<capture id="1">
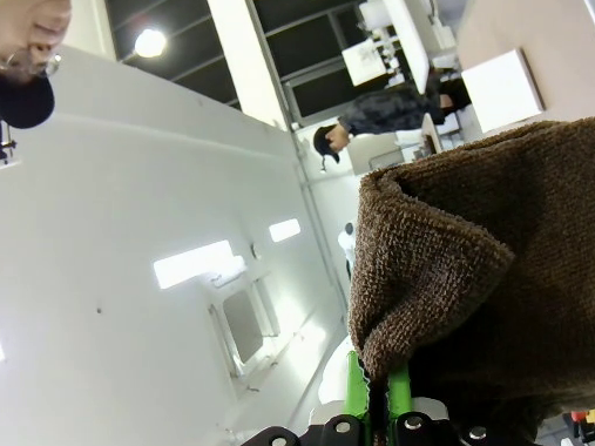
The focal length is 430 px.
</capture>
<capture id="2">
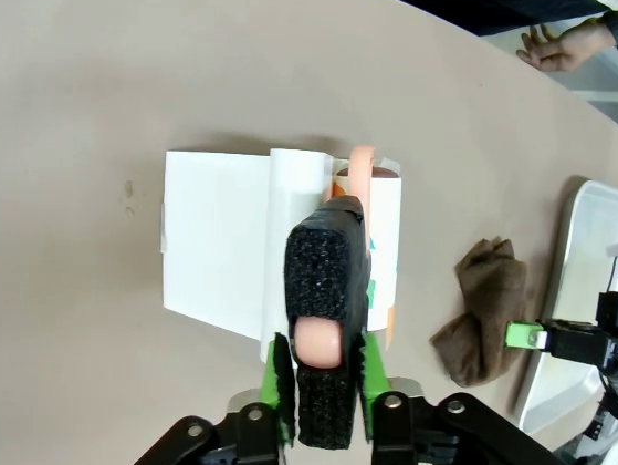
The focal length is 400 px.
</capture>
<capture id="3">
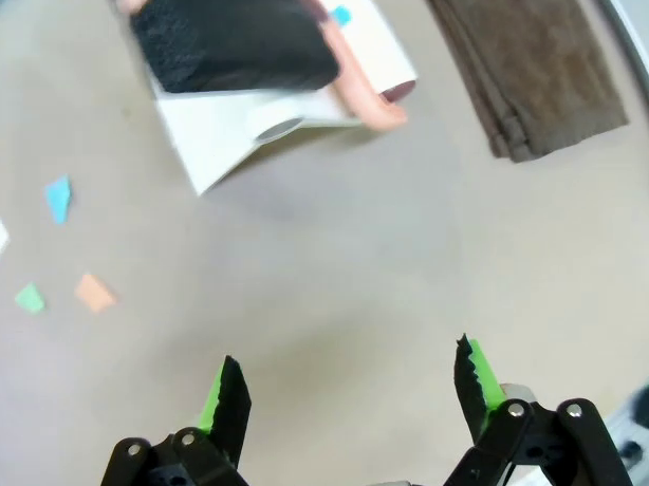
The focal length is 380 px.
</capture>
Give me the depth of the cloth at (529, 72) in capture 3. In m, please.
0.26 metres
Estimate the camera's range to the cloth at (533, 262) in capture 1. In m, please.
0.12 metres
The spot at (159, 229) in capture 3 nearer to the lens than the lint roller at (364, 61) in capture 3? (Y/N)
N
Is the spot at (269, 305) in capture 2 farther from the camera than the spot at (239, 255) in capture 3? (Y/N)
N
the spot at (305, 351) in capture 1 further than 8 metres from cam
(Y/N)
N
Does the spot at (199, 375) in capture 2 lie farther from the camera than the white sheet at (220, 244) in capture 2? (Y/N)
Y
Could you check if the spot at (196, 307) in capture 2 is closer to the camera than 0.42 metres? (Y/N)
Y
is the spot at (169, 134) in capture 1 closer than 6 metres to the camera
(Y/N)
Y
